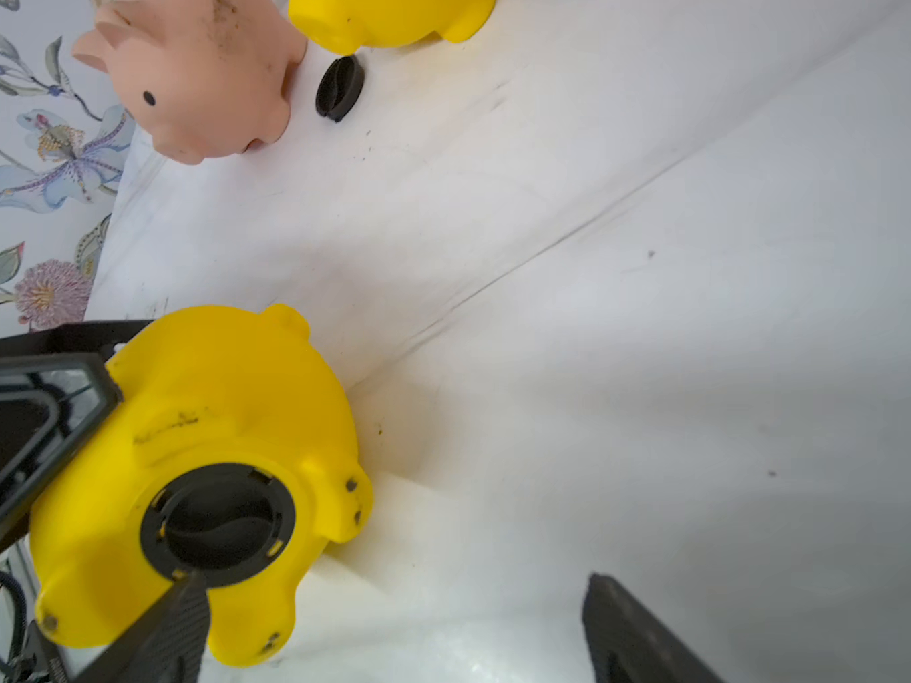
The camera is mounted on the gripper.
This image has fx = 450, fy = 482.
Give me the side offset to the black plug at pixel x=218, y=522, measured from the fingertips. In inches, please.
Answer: left by 2.1
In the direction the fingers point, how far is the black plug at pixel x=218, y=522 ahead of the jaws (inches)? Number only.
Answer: 1.4
